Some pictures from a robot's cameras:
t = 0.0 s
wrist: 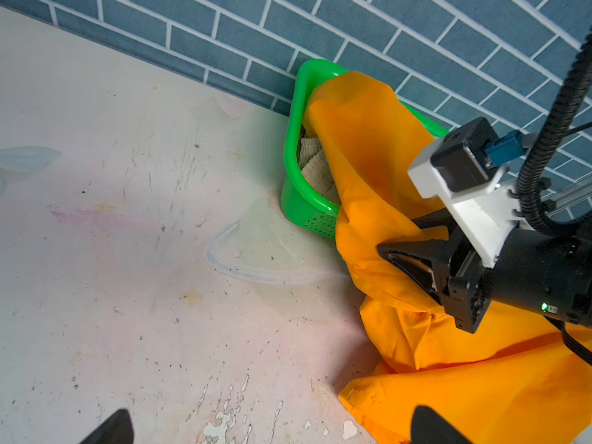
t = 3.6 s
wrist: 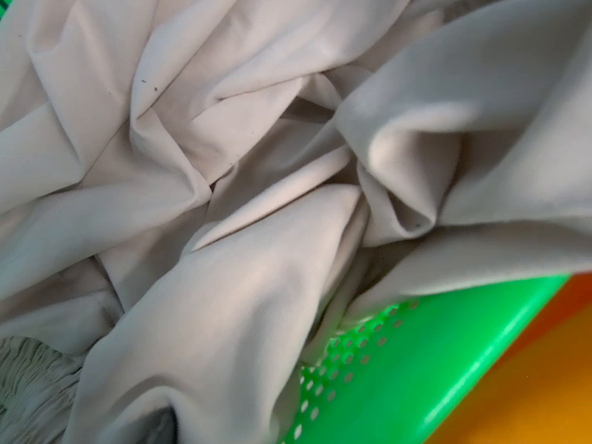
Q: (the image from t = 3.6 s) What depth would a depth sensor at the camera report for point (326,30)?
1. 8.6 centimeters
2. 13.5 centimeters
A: 2
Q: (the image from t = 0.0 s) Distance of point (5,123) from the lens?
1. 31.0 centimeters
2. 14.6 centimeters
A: 1
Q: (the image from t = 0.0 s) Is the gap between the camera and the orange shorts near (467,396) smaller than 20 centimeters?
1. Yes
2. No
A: 2
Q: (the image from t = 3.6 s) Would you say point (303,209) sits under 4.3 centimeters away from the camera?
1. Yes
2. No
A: 2
